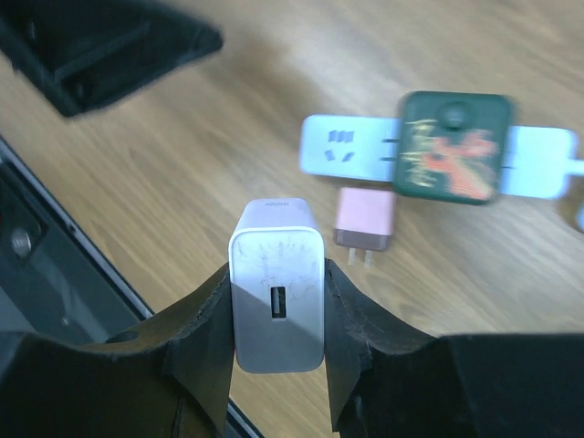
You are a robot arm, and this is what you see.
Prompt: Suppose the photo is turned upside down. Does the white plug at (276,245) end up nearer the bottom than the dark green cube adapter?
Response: no

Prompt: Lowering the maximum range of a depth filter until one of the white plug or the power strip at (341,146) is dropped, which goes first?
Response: the power strip

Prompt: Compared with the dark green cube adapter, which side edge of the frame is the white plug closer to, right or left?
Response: left

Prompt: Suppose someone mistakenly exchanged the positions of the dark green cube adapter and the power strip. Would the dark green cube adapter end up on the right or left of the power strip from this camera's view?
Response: left

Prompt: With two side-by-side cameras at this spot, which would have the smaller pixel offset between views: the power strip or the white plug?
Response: the power strip

